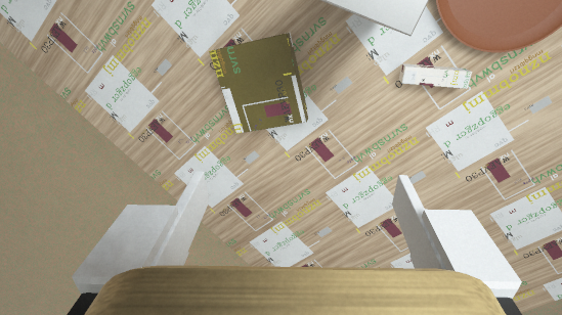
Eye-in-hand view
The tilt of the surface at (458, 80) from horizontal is 0°.
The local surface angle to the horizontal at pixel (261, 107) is 0°.
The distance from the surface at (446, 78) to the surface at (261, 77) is 24 centimeters.
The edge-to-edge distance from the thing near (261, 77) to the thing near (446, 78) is 13 centimeters.
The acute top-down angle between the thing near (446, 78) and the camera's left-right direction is 1°.
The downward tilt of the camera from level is 61°.
